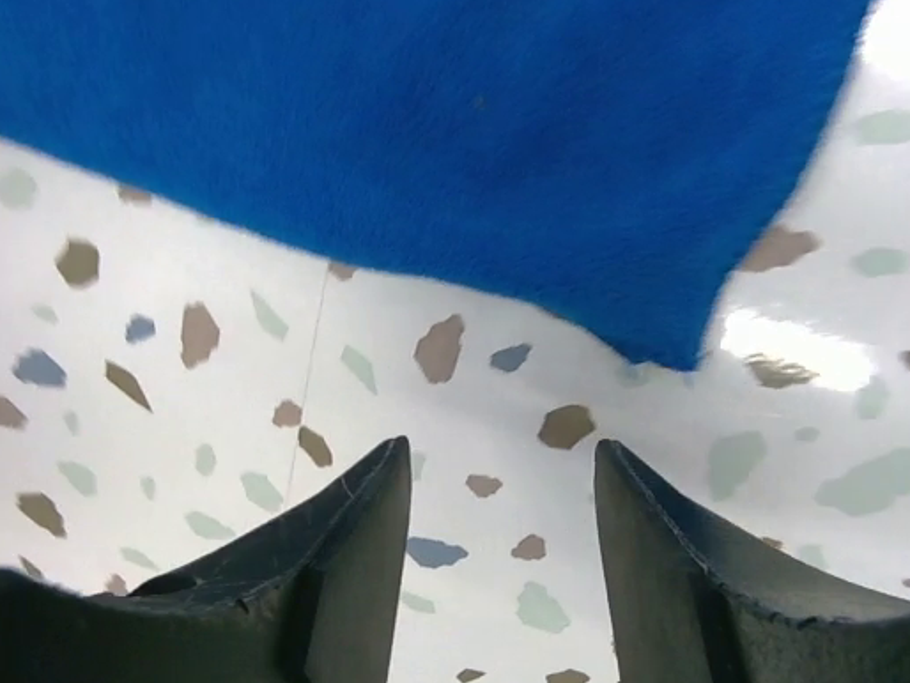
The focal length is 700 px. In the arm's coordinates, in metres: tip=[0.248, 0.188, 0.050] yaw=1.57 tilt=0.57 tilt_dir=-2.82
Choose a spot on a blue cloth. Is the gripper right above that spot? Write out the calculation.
Blue cloth: pixel (562, 124)
Going straight down, the gripper lands at: (532, 393)
Gap right in the picture: about 0.007 m
Gap up in the picture: about 0.067 m
Picture right, in the arm's axes = (cos(yaw), sin(yaw)) = (cos(1.57), sin(1.57)) = (0.001, 1.000)
Picture up, in the arm's axes = (-sin(yaw), cos(yaw)) = (-1.000, 0.001)
Move = gap right * picture right + gap up * picture up = 0.007 * (0.001, 1.000) + 0.067 * (-1.000, 0.001) = (-0.067, 0.007) m
New position = tip + move = (0.248, 0.188) + (-0.067, 0.007) = (0.181, 0.195) m
Length of the move = sqrt((-0.067)^2 + 0.007^2) = 0.067 m
Lined up (within 0.02 m)? 0.067 >= 0.02, so no
